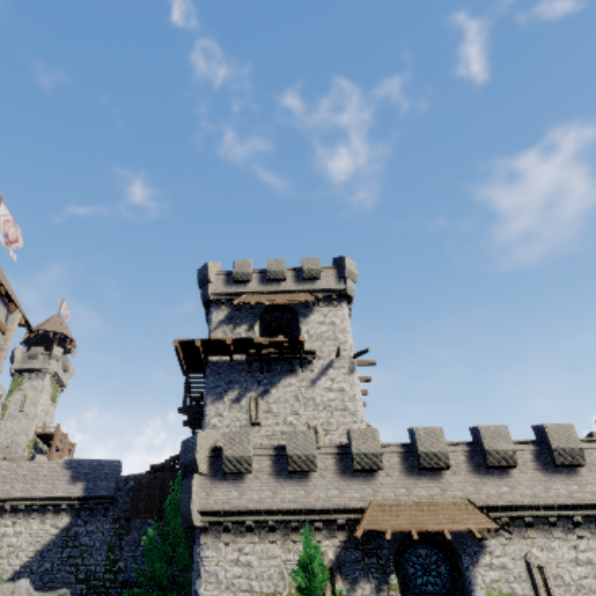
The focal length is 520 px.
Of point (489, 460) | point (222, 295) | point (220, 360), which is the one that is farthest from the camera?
point (222, 295)

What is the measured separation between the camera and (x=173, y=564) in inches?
1169

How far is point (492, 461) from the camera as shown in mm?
25430

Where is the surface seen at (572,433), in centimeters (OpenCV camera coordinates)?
(1242, 609, 2613)

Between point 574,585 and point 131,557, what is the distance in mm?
25624

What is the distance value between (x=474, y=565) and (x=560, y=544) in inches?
151

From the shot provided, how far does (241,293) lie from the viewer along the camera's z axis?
37.7 meters

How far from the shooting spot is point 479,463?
25717 mm

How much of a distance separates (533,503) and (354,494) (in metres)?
7.65

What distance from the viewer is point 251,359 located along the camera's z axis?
34735 mm

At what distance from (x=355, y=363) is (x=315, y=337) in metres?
3.18

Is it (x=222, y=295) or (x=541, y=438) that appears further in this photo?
(x=222, y=295)

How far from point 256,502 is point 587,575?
1368 centimetres

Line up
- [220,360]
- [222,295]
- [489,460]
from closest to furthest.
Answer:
[489,460] → [220,360] → [222,295]

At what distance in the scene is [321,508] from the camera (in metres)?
24.3

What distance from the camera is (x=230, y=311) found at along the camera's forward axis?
37334mm

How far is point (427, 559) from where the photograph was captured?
24502 millimetres

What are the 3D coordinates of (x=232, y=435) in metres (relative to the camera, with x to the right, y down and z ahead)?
(-3.30, 6.48, 25.53)

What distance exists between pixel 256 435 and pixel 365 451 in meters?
8.96

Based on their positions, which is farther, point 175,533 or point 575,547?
point 175,533

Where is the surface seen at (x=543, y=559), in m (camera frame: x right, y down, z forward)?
(9.89, 10.60, 23.81)

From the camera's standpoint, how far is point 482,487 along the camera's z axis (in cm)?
2510
